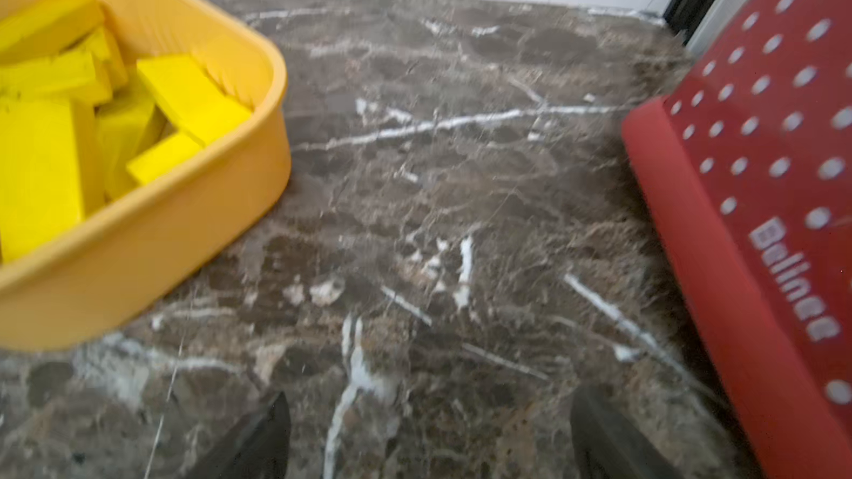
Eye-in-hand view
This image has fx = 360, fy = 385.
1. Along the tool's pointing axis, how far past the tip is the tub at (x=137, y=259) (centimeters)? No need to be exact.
5 centimeters
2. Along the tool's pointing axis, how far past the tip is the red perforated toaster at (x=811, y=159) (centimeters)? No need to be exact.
7 centimeters
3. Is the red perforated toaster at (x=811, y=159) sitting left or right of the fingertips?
right
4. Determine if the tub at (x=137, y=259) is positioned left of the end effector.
yep
